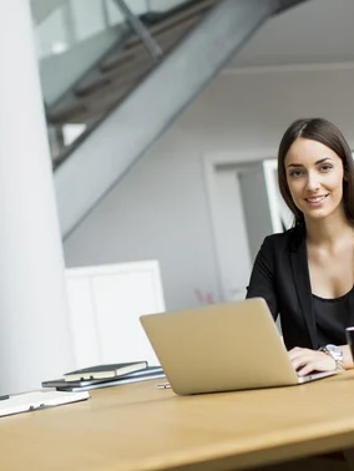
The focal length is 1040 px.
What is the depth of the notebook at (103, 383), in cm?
260.2
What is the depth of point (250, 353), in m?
1.914
